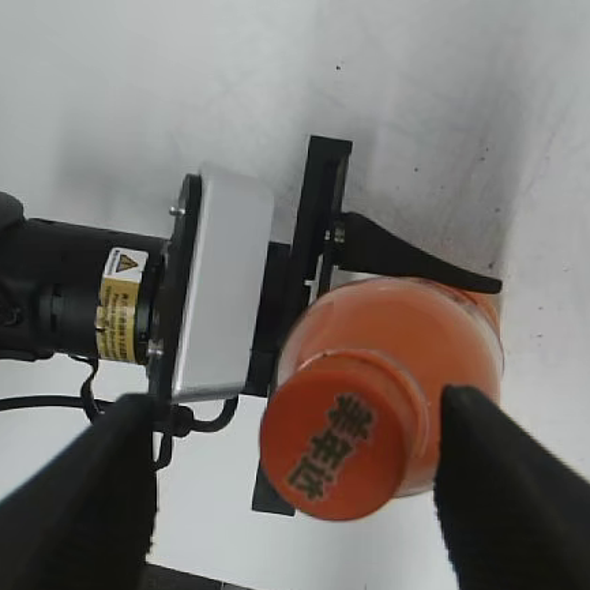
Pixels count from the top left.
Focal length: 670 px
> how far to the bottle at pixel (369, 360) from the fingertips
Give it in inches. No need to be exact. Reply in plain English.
It measures 1 inch.
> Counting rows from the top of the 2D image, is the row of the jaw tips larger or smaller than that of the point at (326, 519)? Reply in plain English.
The row number is smaller for the jaw tips.
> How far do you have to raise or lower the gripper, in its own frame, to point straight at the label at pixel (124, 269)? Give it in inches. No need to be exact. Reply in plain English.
For the arm to point straight at the label at pixel (124, 269), its up/down shift in the gripper's own frame is 1 inch down.
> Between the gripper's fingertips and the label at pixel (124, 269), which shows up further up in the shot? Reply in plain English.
The label at pixel (124, 269) is further up in the shot.
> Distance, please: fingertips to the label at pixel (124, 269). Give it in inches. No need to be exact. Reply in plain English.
The fingertips are 7 inches from the label at pixel (124, 269).
